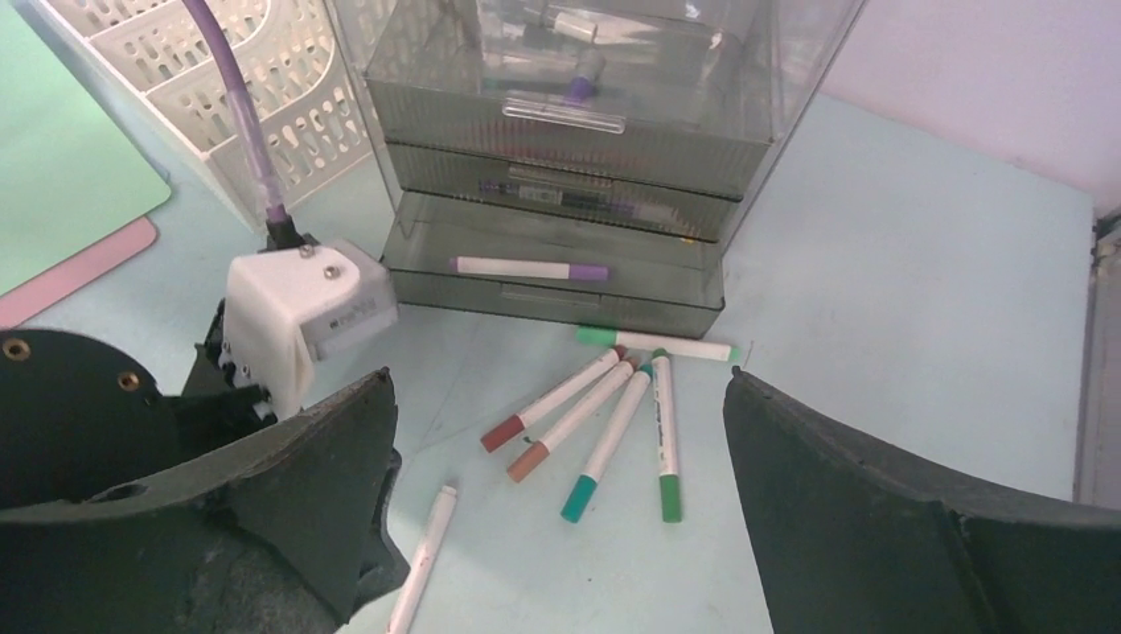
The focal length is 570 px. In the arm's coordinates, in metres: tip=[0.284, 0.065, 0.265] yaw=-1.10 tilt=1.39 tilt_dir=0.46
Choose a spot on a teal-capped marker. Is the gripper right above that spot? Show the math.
Teal-capped marker: at (586, 485)
Where the gripper would land: (543, 526)
Offset right in the picture ≈ 0.028 m
Offset up in the picture ≈ 0.024 m
Picture right, in the arm's axes = (cos(yaw), sin(yaw)) = (cos(-1.10), sin(-1.10)) = (0.454, -0.891)
Picture up, in the arm's axes = (-sin(yaw), cos(yaw)) = (0.891, 0.454)
Move = offset right * picture right + offset up * picture up = 0.028 * (0.454, -0.891) + 0.024 * (0.891, 0.454) = (0.034, -0.014) m
New position = tip + move = (0.284, 0.065) + (0.034, -0.014) = (0.318, 0.051) m
Distance to move = sqrt(0.034^2 + (-0.014)^2) = 0.037 m
Lined up (within 0.02 m)? 0.037 >= 0.02, so no
